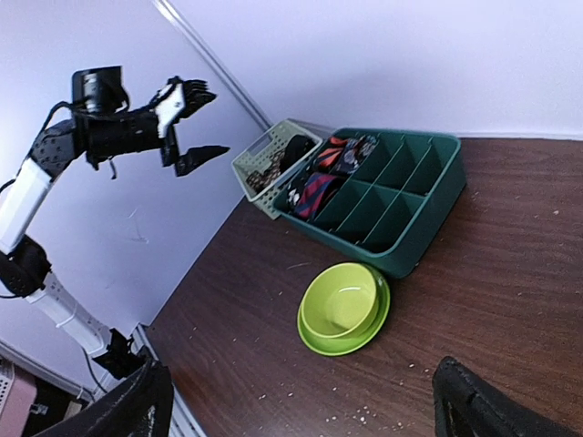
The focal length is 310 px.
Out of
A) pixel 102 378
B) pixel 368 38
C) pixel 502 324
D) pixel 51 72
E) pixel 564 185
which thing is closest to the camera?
pixel 502 324

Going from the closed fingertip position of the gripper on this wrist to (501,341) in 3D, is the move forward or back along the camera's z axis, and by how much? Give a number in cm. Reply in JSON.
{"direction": "forward", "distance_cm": 19.2}

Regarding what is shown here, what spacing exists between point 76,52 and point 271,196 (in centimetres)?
64.6

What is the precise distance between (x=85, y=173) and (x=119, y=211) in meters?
0.140

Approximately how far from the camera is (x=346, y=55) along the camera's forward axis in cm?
57.7

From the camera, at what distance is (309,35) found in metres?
0.582

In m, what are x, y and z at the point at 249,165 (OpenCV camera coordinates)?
(-0.141, -0.155, 0.917)

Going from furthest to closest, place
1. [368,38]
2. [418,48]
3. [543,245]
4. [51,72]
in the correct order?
[51,72] > [368,38] > [418,48] > [543,245]

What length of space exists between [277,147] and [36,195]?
2.263 feet

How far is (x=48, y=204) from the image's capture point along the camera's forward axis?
0.603 m

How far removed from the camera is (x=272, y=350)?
475mm

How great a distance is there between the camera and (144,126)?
375 mm

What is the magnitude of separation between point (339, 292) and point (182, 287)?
0.491 m

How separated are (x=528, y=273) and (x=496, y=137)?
28.6 centimetres

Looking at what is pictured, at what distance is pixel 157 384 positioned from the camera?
0.084 meters

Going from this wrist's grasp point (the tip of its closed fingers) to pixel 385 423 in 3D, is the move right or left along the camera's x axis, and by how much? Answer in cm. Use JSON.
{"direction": "right", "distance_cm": 10.6}

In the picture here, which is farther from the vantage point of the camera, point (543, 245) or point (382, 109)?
point (382, 109)

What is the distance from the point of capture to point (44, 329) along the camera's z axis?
60.6 cm

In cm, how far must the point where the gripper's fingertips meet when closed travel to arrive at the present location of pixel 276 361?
40.8

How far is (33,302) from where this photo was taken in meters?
0.404

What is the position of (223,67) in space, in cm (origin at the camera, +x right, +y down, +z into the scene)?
(-21.8, -44.7, 84.0)

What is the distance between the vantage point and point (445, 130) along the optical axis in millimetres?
574

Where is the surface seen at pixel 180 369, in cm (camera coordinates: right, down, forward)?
(-24.3, 32.2, 56.7)

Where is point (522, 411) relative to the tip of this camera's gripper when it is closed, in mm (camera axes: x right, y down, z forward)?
(54, -6, -41)

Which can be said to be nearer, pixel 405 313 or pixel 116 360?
pixel 405 313

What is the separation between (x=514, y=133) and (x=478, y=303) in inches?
13.18
